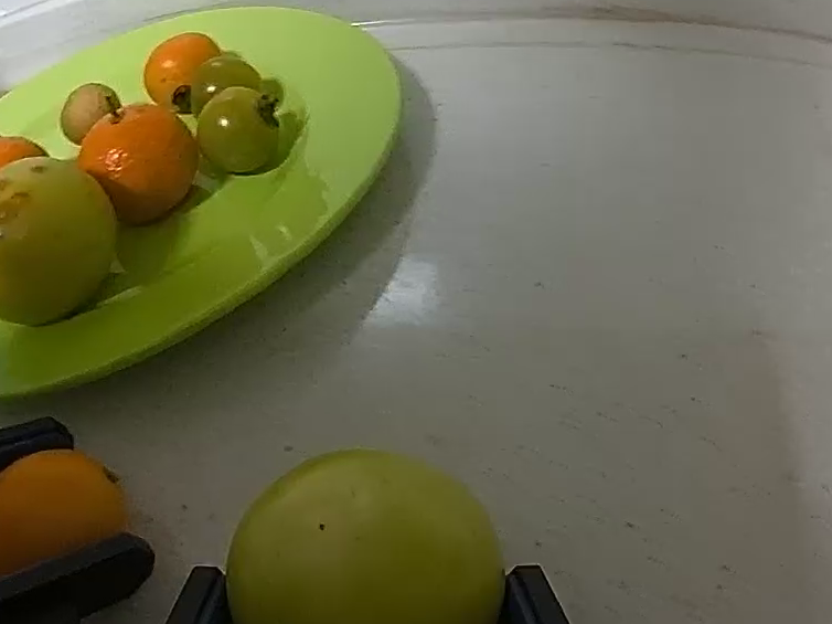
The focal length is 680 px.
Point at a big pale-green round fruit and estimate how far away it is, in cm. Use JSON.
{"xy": [364, 573], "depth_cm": 9.7}
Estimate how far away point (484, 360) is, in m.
0.170
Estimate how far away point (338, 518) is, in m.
0.101
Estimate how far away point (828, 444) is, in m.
0.140
